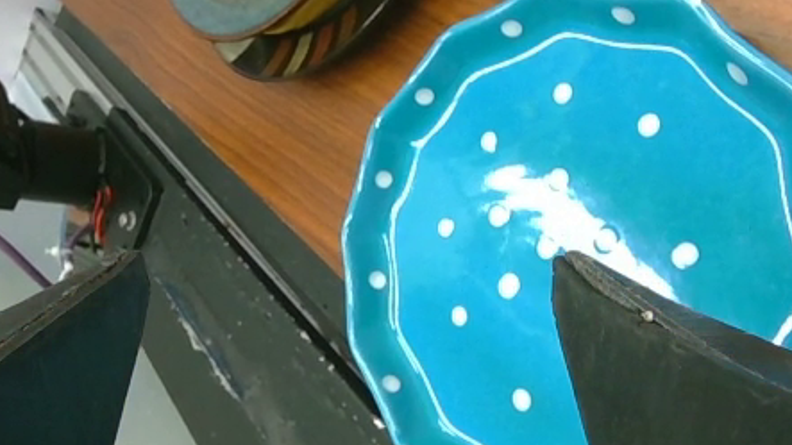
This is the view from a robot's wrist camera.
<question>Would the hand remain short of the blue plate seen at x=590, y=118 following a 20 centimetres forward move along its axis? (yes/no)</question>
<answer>no</answer>
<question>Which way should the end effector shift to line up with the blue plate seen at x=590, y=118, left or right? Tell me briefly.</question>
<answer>With the gripper as reference, the blue plate seen at x=590, y=118 sits to the right.</answer>
